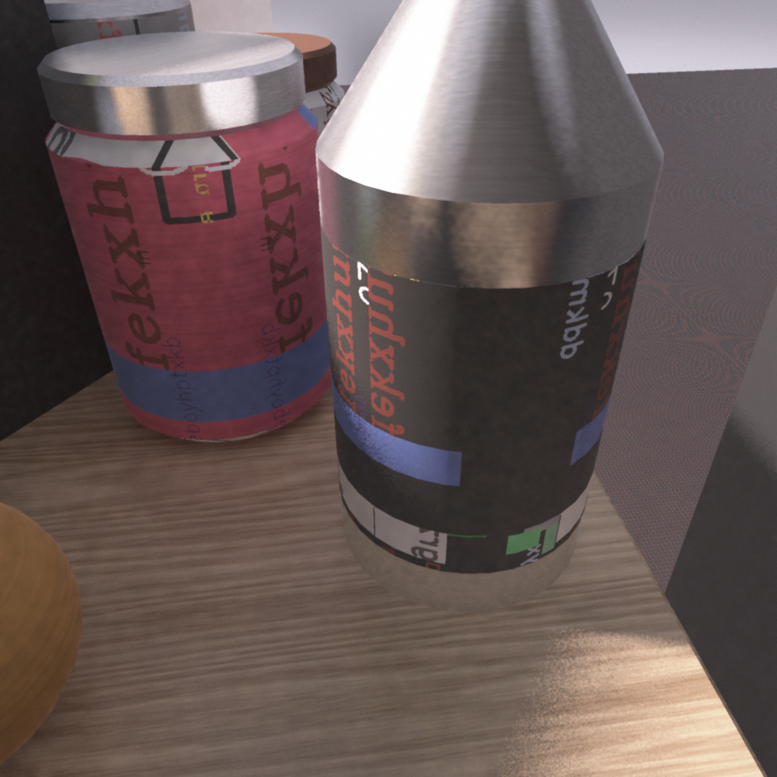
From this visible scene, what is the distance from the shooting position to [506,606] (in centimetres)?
17.3

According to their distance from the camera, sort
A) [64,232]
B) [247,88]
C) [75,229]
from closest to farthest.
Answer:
[247,88]
[75,229]
[64,232]

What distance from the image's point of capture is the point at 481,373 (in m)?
0.129

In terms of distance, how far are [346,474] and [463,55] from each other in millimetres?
100

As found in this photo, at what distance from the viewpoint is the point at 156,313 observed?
0.192 m

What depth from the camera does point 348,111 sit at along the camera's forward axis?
125mm

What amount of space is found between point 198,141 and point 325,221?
57 mm

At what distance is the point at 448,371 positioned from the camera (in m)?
0.130

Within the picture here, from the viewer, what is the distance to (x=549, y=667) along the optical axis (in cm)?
16.0

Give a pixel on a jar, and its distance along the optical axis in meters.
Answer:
(196,224), 0.177 meters

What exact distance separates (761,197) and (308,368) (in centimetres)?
295.2

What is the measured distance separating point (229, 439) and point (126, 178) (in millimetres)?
88

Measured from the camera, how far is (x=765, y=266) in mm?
2169

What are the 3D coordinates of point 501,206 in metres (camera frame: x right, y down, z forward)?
(0.018, -0.030, 0.110)

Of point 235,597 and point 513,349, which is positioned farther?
point 235,597

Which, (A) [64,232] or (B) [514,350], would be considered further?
(A) [64,232]

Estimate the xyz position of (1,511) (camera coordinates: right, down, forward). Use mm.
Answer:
(-79, 25, 138)

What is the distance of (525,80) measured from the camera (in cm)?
10.9
